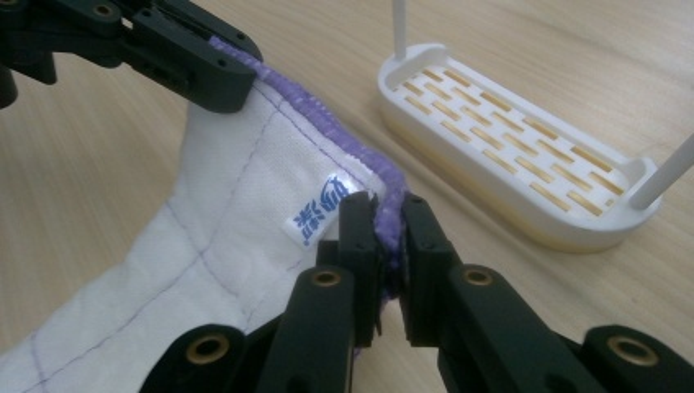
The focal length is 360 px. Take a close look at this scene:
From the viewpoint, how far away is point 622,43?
0.830 feet

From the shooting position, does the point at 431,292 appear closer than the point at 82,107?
Yes

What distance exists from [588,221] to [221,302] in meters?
0.174

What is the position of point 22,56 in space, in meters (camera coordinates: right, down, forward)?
(-0.112, -0.048, 0.122)

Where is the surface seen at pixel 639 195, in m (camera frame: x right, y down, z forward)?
(0.126, 0.000, 0.152)

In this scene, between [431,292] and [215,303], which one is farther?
[215,303]

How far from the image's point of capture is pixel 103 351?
0.170 meters

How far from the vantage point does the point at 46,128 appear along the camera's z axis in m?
0.278

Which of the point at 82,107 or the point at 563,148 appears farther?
the point at 82,107

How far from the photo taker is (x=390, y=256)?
0.085m

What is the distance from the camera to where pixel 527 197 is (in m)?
0.167

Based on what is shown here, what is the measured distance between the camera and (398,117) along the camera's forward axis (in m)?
0.217

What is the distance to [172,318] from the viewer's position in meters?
0.176

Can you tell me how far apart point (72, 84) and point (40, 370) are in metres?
0.244

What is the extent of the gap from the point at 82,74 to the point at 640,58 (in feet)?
1.452

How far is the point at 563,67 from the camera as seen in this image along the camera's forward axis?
0.807 ft

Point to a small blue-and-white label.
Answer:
[316,210]

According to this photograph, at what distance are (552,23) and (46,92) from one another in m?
0.423
